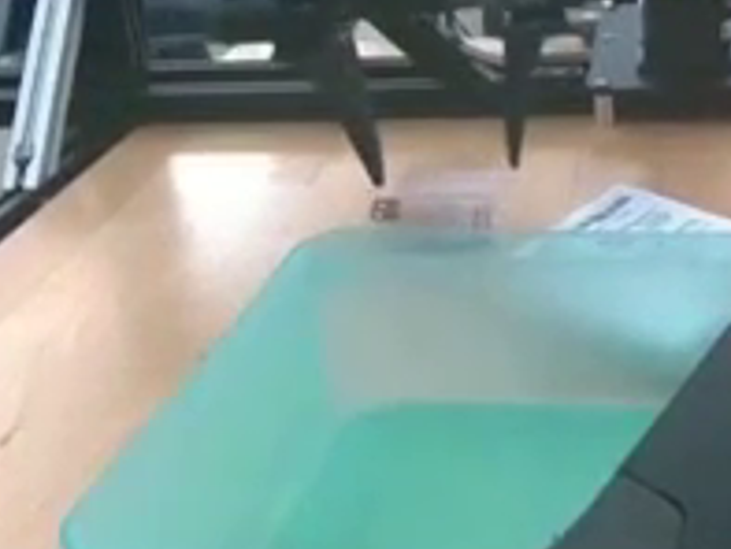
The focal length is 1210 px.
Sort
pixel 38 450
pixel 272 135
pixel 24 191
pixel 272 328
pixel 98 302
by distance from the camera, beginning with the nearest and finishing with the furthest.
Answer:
pixel 272 328 → pixel 38 450 → pixel 98 302 → pixel 24 191 → pixel 272 135

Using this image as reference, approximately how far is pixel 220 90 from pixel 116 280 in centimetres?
23.4

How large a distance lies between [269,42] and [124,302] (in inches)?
5.25

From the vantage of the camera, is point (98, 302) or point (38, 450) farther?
point (98, 302)

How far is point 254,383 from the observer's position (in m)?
0.39

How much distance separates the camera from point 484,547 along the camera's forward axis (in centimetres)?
38.8

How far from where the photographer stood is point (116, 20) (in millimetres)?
796

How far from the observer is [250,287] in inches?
22.96

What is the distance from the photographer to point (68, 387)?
519mm

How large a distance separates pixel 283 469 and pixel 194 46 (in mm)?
508

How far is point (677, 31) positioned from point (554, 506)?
410 mm

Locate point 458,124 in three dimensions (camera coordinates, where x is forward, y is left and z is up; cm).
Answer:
(76.1, -5.9, 9.4)

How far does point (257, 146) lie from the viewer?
2.518 feet

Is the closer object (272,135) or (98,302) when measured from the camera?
(98,302)

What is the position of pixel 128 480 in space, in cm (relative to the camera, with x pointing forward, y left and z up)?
(32.7, 5.6, -5.1)

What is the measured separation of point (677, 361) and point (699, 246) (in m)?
0.04

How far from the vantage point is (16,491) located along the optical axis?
1.493 ft

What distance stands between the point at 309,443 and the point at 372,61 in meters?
0.42

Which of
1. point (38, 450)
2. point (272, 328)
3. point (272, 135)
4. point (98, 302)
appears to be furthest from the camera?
point (272, 135)

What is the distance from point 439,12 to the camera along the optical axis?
1.677 ft

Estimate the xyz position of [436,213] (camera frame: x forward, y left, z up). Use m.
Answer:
(0.639, -0.038, 0.032)

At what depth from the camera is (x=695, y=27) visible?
28.04 inches

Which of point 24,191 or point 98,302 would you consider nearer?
point 98,302
